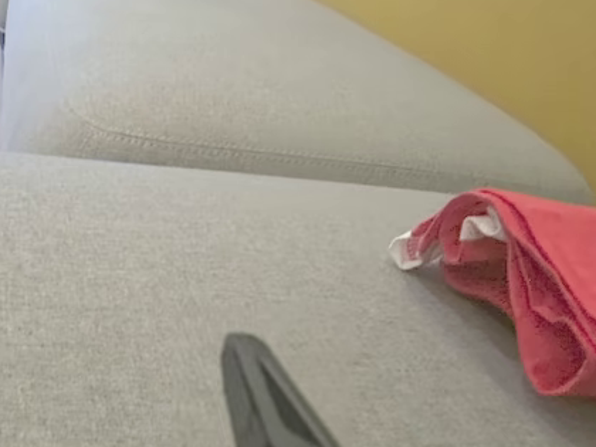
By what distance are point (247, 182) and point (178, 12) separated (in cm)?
53.8

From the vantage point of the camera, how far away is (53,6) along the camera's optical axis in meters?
0.913

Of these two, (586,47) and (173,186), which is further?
(586,47)

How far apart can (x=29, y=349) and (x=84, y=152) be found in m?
0.394

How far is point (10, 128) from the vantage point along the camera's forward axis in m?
0.735

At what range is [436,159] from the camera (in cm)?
70.7

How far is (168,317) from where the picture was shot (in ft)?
0.842

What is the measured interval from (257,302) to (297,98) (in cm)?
44.5

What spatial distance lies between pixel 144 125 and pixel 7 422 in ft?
1.425

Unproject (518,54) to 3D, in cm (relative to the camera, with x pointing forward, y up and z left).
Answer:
(100.9, 20.7, -26.2)

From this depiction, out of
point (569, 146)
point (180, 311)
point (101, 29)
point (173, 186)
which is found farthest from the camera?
point (569, 146)

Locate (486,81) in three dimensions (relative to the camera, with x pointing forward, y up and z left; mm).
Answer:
(1048, 183, -234)

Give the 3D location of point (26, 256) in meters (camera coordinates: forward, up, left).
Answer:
(0.265, -0.012, 0.107)

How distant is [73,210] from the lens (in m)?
0.319

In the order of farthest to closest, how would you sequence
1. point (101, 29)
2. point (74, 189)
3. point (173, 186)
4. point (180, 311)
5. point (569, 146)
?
1. point (569, 146)
2. point (101, 29)
3. point (173, 186)
4. point (74, 189)
5. point (180, 311)

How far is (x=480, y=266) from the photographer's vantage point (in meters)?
0.333

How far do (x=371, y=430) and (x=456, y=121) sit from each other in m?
0.585

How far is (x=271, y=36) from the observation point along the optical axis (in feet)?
2.858

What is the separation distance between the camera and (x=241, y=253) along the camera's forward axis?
32.1cm

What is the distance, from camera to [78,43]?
0.735m

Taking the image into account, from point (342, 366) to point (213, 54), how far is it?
1.802ft

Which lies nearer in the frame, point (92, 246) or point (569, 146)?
point (92, 246)

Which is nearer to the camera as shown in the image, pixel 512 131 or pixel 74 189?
pixel 74 189
